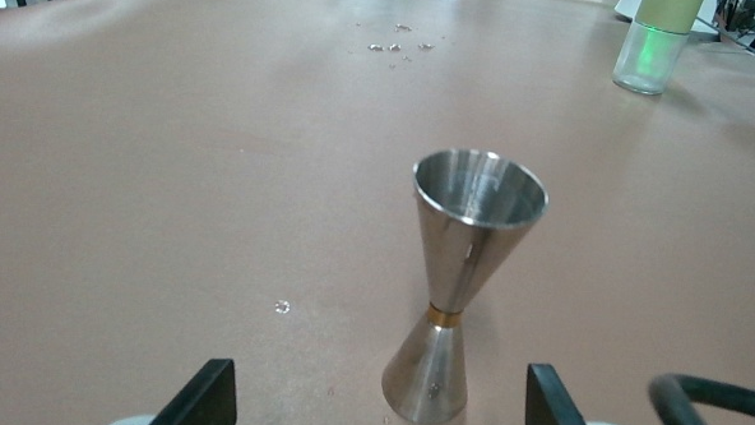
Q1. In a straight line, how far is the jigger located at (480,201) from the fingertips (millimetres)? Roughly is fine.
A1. 78 millimetres

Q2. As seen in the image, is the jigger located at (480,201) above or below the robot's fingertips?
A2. above

